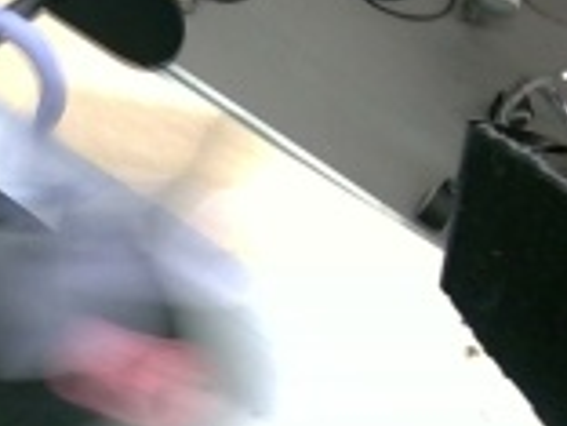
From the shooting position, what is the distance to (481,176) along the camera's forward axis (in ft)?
0.375

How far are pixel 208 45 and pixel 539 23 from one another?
2.028ft

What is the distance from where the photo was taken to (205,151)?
0.371 metres

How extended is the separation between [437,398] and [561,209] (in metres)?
0.241

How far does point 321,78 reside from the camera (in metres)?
1.335

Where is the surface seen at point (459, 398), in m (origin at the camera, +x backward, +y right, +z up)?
(-0.328, 0.066, -0.072)

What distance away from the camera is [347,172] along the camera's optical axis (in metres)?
1.248

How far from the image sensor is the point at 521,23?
1.527 meters

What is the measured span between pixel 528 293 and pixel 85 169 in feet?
0.886

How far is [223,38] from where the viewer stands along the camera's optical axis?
1.325m

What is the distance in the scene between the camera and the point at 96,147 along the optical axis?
1.163ft

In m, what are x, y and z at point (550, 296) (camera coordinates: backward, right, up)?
(-0.100, 0.030, -0.010)

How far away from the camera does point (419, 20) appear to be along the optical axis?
1464 mm

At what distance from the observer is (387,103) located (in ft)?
4.404

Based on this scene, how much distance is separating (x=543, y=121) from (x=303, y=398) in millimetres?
1110

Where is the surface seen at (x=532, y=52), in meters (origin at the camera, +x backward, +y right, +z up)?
(-1.491, 0.417, 0.277)
